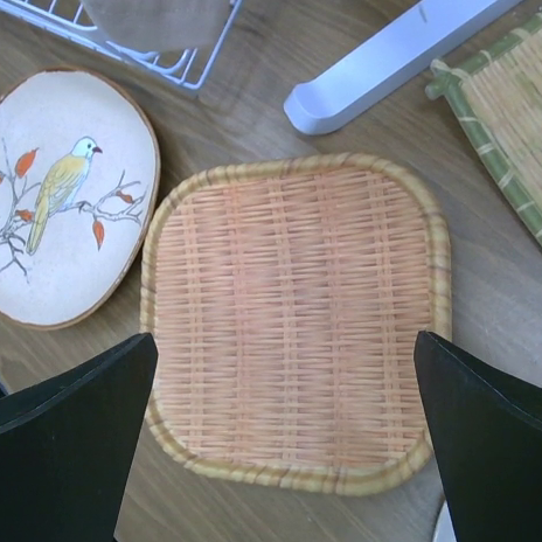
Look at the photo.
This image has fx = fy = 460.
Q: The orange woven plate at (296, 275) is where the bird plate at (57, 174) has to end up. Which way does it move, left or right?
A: Right.
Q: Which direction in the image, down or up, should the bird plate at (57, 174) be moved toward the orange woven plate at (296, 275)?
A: Down.
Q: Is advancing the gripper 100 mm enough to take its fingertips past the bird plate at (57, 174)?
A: No.
